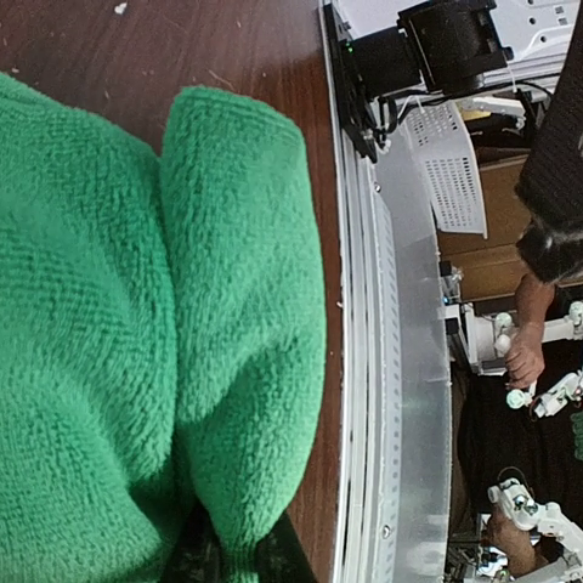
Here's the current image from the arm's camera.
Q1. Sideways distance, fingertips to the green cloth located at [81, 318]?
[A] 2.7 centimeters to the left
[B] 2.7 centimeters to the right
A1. [A]

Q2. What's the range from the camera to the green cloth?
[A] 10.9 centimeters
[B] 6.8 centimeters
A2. [B]

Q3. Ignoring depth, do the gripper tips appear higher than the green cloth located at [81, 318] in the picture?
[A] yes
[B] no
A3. [B]

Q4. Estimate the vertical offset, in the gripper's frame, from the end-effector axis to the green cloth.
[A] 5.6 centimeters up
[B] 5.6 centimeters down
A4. [A]

